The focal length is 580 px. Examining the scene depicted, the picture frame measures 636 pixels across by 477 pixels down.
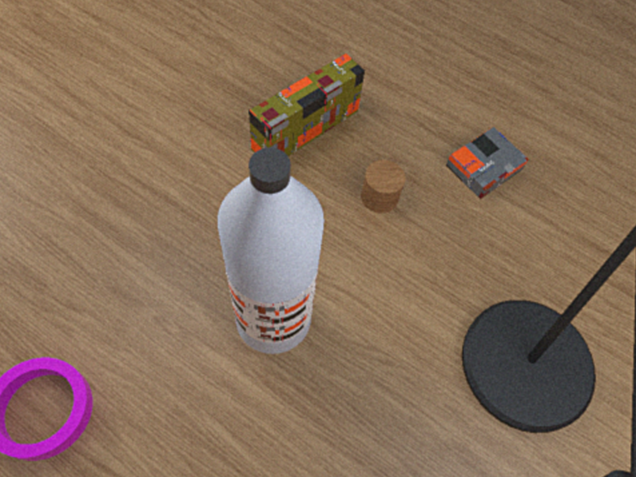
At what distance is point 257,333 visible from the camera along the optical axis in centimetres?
61.7

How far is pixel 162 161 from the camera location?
2.584ft

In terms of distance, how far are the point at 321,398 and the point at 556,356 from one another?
10.92 inches

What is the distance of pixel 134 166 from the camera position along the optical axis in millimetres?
781

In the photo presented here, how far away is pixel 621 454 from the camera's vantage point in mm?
639

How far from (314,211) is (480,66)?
22.10 inches

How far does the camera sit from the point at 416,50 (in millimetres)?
915

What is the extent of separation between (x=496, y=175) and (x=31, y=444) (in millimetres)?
626

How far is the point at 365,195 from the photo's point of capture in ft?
2.480

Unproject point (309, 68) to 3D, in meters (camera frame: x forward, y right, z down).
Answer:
(0.882, -0.013, -0.257)

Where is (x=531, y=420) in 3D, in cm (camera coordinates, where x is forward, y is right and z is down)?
(63.4, 23.4, 20.0)

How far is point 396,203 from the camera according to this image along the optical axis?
764 mm

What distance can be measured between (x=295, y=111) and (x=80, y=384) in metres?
0.398

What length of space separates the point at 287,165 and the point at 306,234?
69 mm

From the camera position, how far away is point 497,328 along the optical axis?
0.683 metres

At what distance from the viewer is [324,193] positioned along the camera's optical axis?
0.779 metres

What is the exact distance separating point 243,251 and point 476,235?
1.312 ft

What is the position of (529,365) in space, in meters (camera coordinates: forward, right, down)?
(0.663, 0.243, 0.146)
